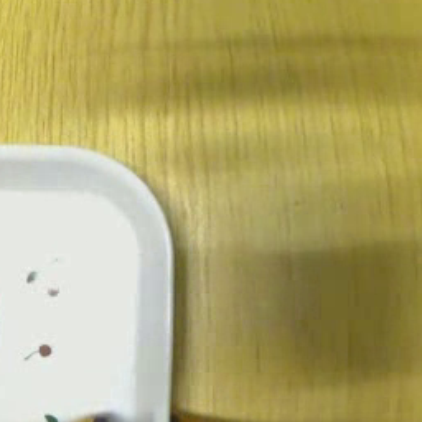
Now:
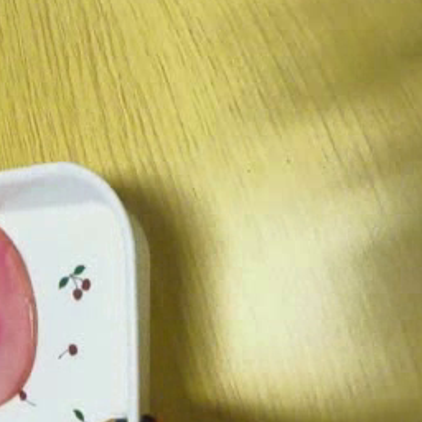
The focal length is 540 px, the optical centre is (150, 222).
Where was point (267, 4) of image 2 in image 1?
[361, 27]
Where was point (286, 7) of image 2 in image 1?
[378, 37]
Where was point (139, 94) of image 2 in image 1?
[192, 69]
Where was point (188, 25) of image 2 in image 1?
[271, 16]
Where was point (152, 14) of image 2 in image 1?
out of view
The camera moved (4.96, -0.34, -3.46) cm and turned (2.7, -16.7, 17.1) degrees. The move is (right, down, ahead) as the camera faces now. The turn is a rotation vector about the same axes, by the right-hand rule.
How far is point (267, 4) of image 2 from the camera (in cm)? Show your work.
Match in image 1: (361, 27)
Lens distortion: too large to triangulate
Estimated depth ≈ 17.8 cm
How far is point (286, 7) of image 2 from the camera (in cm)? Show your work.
Match in image 1: (378, 37)
Lens distortion: too large to triangulate
Estimated depth ≈ 17.5 cm
